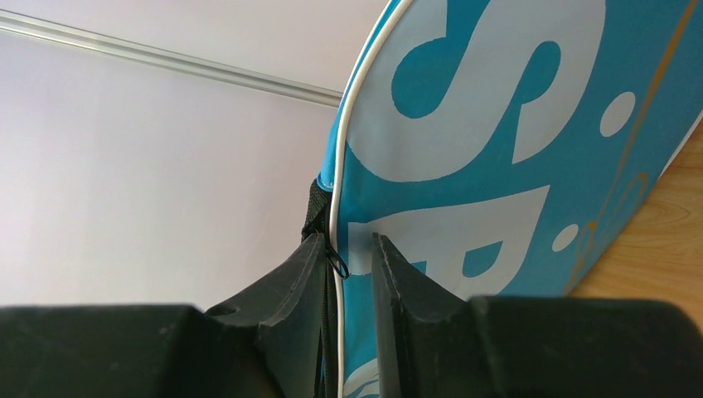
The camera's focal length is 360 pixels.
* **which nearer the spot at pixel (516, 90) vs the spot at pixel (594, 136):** The spot at pixel (516, 90).
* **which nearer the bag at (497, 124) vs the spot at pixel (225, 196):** The bag at (497, 124).
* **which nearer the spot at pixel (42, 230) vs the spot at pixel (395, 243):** The spot at pixel (395, 243).
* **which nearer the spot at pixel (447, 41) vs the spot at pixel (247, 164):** The spot at pixel (447, 41).
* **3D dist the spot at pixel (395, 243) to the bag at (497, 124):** 2.6 inches.
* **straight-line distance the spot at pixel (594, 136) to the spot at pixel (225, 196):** 28.4 inches.
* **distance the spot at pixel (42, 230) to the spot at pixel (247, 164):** 16.1 inches.
